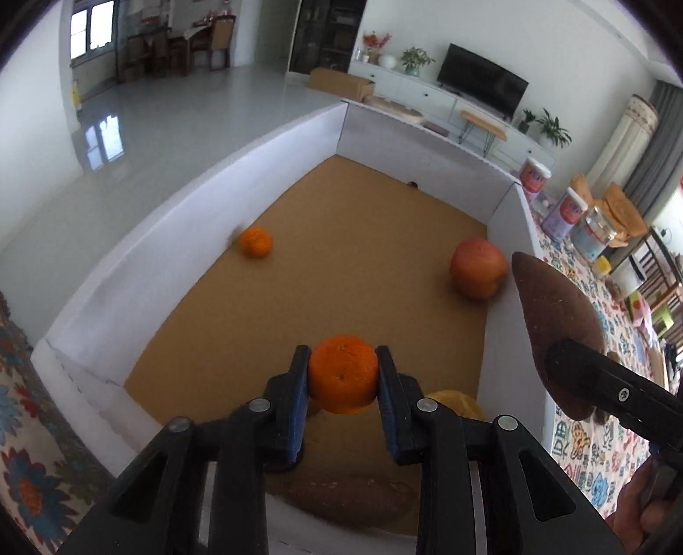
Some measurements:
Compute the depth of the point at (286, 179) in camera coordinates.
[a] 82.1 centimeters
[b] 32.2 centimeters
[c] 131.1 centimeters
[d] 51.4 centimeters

b

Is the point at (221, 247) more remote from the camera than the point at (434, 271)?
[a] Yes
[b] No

b

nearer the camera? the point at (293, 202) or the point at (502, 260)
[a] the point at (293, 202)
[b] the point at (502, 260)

b

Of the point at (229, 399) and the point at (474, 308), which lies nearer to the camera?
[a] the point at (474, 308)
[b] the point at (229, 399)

b

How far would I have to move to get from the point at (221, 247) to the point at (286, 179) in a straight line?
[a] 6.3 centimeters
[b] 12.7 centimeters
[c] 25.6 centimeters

b

